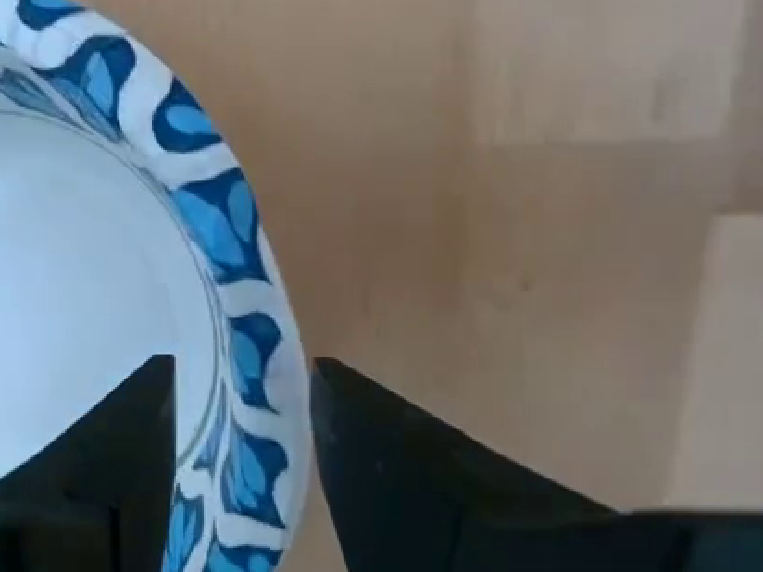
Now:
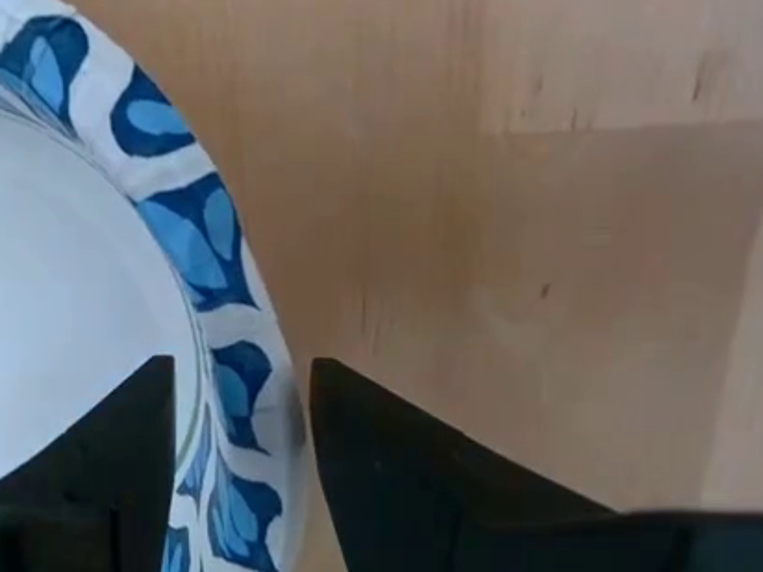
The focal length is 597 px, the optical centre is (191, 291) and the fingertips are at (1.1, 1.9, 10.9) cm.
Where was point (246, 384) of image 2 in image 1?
[259, 350]
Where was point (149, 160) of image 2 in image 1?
[183, 155]
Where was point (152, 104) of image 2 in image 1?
[187, 109]
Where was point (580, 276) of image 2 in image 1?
[557, 275]
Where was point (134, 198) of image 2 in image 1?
[168, 188]
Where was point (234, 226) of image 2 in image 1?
[253, 213]
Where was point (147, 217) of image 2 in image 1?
[179, 203]
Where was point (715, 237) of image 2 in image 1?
[675, 241]
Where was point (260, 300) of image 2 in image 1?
[272, 277]
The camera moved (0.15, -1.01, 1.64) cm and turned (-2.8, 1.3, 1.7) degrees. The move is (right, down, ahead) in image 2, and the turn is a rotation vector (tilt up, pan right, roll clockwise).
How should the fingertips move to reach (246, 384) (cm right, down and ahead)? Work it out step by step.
In image 1: (259, 350)
Lens distortion: small
With the camera's turn undone = (259, 350) rotated by (2.8, -1.3, -1.7) degrees = (246, 319)
Shift in y = 319 - 384 = -65 px
Pixels from centre = 319 - 291 = 28 px
Depth = (focal length × move down - pixels from centre × move ahead) / shift = (597 × (-1.01) - 28 × 1.64) / (-65) = (-602.97 - 45.92) / (-65) = -648.89 / (-65) = 10.0 cm
Right of the camera = (x - centre x) × depth / focal length = (246 - 191) × 10.0 / 597 = 0.9 cm
Down from the camera = (y - centre y) × depth / focal length = (384 - 291) × 10.0 / 597 = 1.6 cm
From the fingertips = (right, down, depth) - fingertips = (0.9, 1.6, 10.0) - (1.1, 1.9, 10.9) = (-0.2, -0.3, -0.9) cm
Is that point where the fingertips would close? yes
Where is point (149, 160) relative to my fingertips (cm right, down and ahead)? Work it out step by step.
In image 1: (183, 155)
Lens distortion: small
With the camera's turn undone = (183, 155) rotated by (2.8, -1.3, -1.7) degrees = (165, 124)
Shift in y = 124 - 160 = -36 px
Pixels from centre = 124 - 291 = -167 px
Depth = (focal length × move down - pixels from centre × move ahead) / shift = (597 × (-1.01) - (-167) × 1.64) / (-36) = (-602.97 - (-273.88)) / (-36) = -329.09 / (-36) = 9.1 cm
Right of the camera = (x - centre x) × depth / focal length = (149 - 191) × 9.1 / 597 = -0.6 cm
Down from the camera = (y - centre y) × depth / focal length = (160 - 291) × 9.1 / 597 = -2.0 cm
From the fingertips = (right, down, depth) - fingertips = (-0.6, -2.0, 9.1) - (1.1, 1.9, 10.9) = (-1.7, -3.9, -1.8) cm
Is that point where the fingertips would close? no
